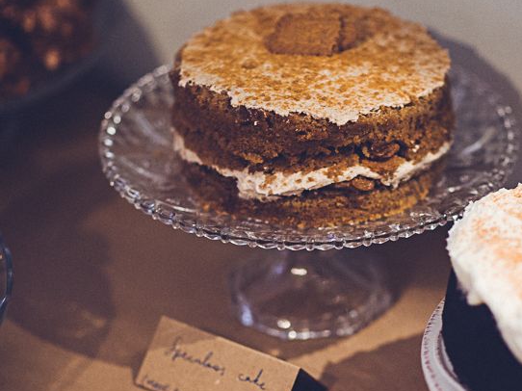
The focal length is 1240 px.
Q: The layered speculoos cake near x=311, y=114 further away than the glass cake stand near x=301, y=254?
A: no
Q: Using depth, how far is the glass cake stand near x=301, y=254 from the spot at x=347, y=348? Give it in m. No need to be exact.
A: roughly 0.11 metres
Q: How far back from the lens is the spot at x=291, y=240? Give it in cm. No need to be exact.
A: roughly 82 centimetres
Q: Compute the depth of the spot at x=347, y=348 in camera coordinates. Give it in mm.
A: roughly 920 millimetres
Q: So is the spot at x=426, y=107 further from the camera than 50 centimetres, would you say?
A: yes
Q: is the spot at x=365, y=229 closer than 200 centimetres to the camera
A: yes
